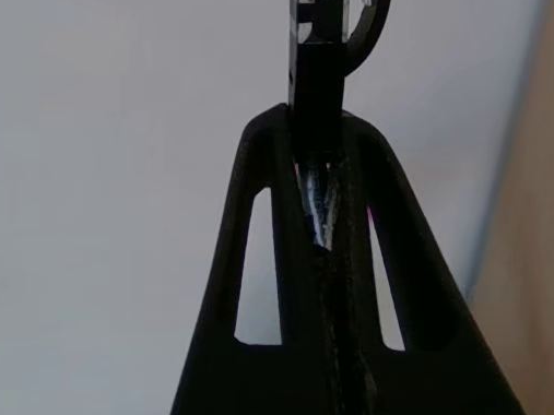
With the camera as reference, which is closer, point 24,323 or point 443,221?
point 24,323

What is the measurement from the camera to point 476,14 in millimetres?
460

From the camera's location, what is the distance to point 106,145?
35.2cm

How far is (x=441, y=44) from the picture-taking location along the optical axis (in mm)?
448

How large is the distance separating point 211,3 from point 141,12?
1.53 inches

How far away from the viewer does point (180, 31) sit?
361mm

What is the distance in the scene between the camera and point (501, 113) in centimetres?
48.3

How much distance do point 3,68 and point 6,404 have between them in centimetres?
16.5

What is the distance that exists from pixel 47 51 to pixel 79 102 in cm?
2.8

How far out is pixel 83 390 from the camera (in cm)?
36.7

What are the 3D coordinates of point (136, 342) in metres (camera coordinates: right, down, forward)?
(-0.076, 0.071, 0.377)

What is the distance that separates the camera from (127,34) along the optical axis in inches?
13.68

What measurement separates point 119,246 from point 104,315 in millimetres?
36

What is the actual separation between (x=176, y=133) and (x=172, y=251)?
0.063 m

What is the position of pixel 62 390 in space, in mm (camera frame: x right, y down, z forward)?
(-110, 93, 362)

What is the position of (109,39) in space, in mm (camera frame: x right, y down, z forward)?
(-84, -83, 344)

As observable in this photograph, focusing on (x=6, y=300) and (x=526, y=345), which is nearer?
(x=6, y=300)

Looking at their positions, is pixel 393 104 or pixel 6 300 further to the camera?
pixel 393 104

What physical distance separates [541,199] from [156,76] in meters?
0.277

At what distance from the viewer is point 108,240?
1.185 ft

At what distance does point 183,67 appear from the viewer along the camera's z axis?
0.365 meters
